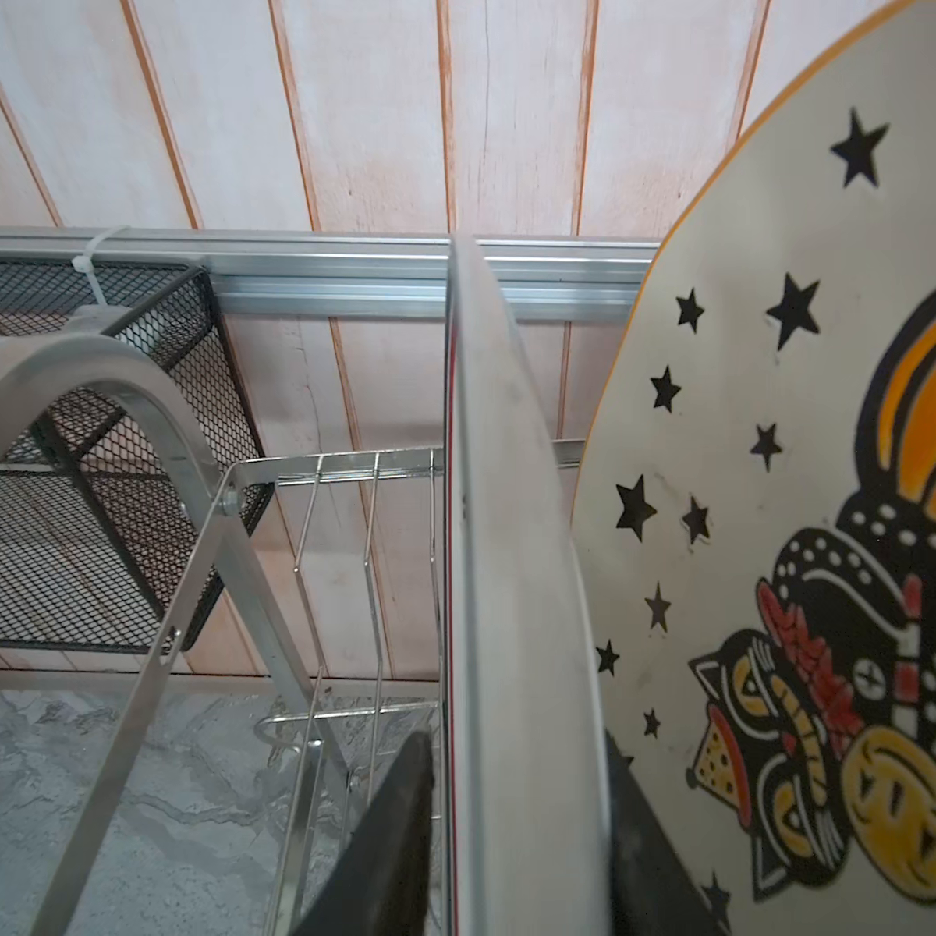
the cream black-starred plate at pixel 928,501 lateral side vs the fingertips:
right
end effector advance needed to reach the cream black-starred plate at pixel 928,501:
13 mm
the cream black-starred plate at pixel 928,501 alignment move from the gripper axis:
right 73 mm, up 42 mm
